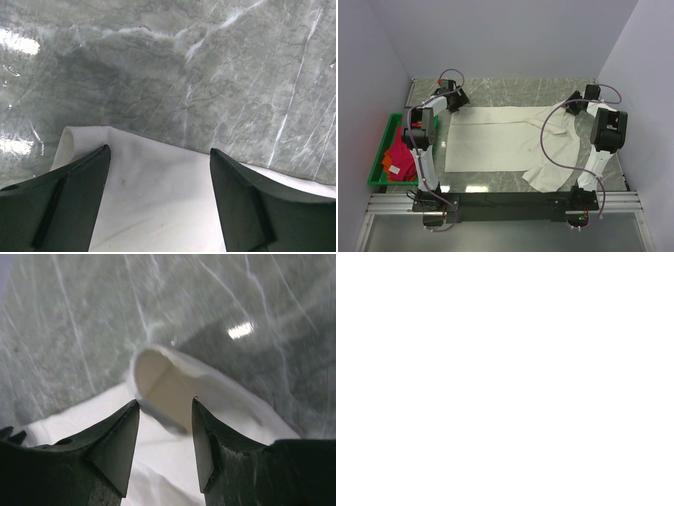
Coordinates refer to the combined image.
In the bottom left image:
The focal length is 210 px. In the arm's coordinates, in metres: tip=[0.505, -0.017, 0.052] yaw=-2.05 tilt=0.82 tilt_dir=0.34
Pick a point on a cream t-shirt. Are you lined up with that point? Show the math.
Cream t-shirt: pixel (173, 385)
Where the gripper would land if lowered straight down: (179, 396)
Gap right in the picture ≈ -0.005 m
Gap up in the picture ≈ 0.009 m
Picture right, in the arm's axes = (cos(yaw), sin(yaw)) = (cos(-2.05), sin(-2.05)) = (-0.461, -0.887)
Picture up, in the arm's axes = (-sin(yaw), cos(yaw)) = (0.887, -0.461)
Move = gap right · picture right + gap up · picture up = -0.005 · (-0.461, -0.887) + 0.009 · (0.887, -0.461) = (0.010, 0.000) m
Target = tip + move = (0.505, -0.017) + (0.010, 0.000) = (0.515, -0.017) m
Length of the move = √(0.010² + 0.000²) = 0.010 m
Lined up (within 0.02 m)? 0.010 < 0.02, so yes
